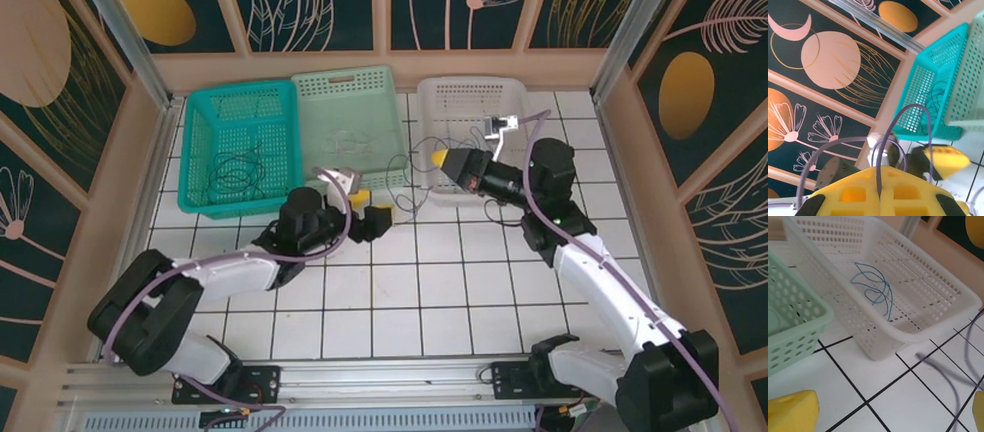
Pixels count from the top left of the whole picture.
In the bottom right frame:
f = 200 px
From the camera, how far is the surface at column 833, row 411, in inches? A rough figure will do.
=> 9 inches.
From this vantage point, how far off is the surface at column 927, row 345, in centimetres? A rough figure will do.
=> 38 centimetres.
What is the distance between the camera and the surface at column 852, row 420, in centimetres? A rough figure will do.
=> 23 centimetres.
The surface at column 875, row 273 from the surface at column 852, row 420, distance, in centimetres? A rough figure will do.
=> 37 centimetres.
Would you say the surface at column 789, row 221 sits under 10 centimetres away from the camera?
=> No.
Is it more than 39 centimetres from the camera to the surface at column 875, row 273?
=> Yes.
